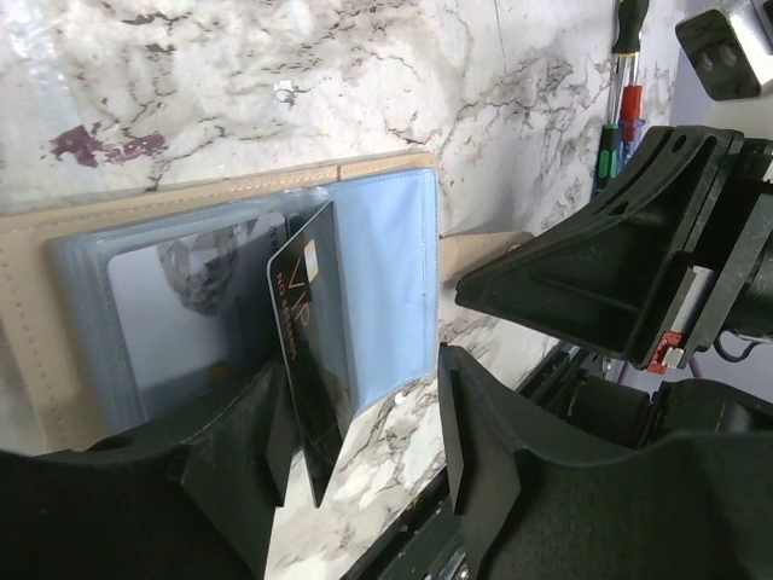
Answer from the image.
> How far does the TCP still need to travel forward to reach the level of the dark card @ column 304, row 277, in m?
About 0.013 meters, forward only.
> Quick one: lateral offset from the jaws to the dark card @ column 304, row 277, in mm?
19 millimeters to the left to line up with the dark card @ column 304, row 277.
